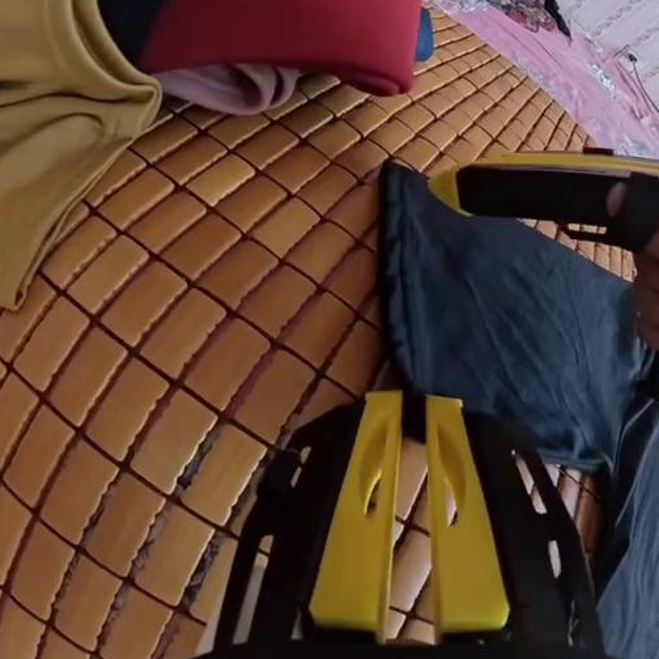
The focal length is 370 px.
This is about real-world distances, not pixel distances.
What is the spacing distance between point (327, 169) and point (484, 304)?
0.114m

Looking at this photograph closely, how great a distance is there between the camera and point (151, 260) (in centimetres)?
15.0

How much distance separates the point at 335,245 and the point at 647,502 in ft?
0.973

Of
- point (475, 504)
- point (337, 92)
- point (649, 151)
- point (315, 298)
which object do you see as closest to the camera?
point (475, 504)

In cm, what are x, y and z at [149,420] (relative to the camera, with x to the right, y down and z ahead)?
(-6.7, 3.0, 12.7)

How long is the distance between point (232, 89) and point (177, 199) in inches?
2.84

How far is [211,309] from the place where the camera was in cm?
14.9

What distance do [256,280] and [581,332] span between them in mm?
208

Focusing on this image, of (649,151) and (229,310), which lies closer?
(229,310)

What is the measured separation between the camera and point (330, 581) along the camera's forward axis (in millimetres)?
60

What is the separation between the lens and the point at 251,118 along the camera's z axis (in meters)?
0.196

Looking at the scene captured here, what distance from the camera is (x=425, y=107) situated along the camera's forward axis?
0.255 metres

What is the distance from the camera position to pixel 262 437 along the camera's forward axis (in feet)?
0.447

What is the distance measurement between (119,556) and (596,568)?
0.254 meters

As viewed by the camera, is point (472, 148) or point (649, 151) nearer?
point (472, 148)

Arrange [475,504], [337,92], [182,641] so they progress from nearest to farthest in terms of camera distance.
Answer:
[475,504], [182,641], [337,92]

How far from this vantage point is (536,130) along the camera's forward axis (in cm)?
31.6

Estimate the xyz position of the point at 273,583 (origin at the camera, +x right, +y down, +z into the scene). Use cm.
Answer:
(-1.3, 4.8, 6.1)

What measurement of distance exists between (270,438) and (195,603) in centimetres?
6.8

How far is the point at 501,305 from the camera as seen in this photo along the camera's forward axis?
194 millimetres

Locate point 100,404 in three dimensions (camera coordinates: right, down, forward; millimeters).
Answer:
(-86, 23, 123)

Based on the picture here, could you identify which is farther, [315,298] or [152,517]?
[315,298]

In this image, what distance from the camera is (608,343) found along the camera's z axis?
0.219m
